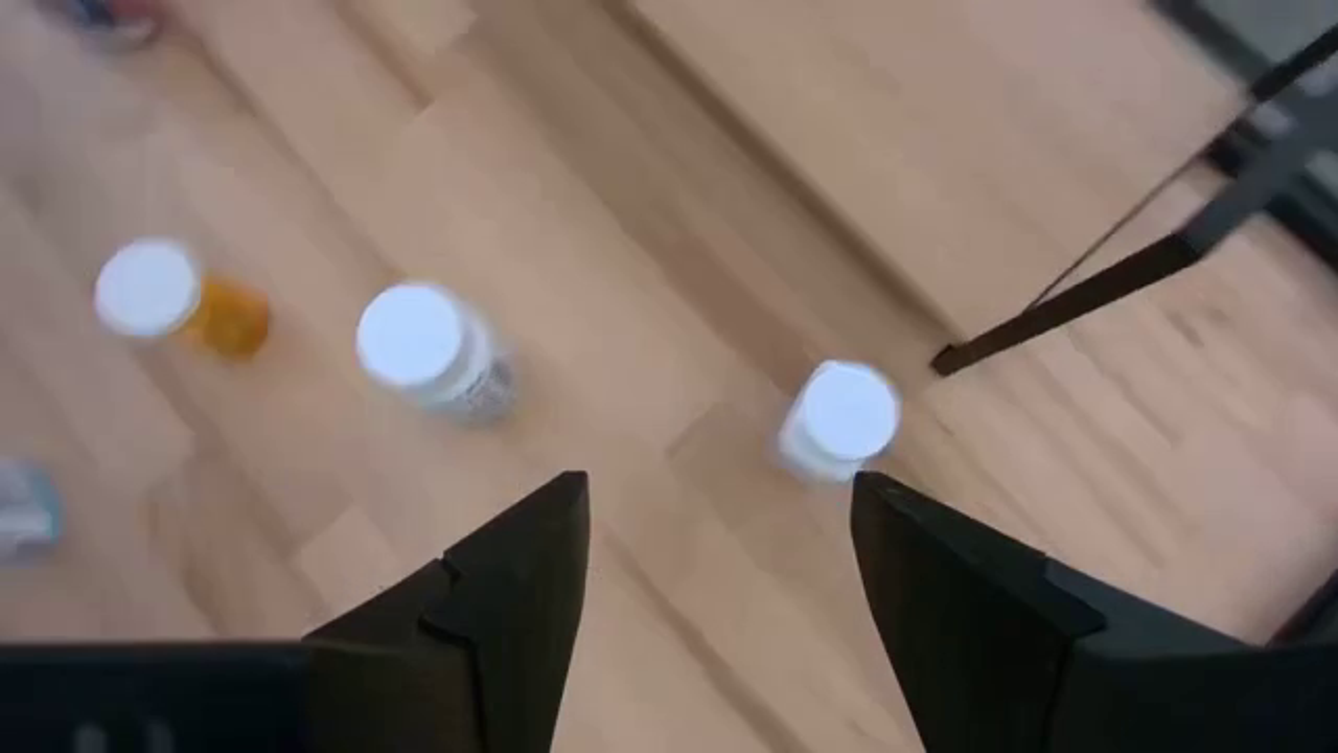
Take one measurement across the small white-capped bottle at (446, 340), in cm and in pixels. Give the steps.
Actual size ≈ 4.5 cm
Endpoints: (414, 402), (465, 306)
Size in pixels = sqrt((465 - 414)^2 + (402 - 306)^2) = 109 px
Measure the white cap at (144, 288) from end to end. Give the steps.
Actual size ≈ 4.7 cm
Endpoints: (97, 288), (199, 288)
Size in pixels = 199 - 97 = 102 px
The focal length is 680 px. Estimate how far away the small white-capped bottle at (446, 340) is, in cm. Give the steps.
Depth = focal length * actual size / size in pixels = 680 * 4.5 / 109 = 28.1 cm
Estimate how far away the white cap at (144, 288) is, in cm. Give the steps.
Depth = focal length * actual size / size in pixels = 680 * 4.7 / 102 = 31.3 cm
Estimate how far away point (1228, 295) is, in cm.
36.6
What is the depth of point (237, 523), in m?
0.352
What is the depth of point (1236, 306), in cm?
36.5
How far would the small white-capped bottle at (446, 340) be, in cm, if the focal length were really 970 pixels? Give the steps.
Depth = focal length * actual size / size in pixels = 970 * 4.5 / 109 = 40.0 cm
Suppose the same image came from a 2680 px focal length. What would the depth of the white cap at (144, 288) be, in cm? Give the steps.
Depth = focal length * actual size / size in pixels = 2680 * 4.7 / 102 = 123.5 cm
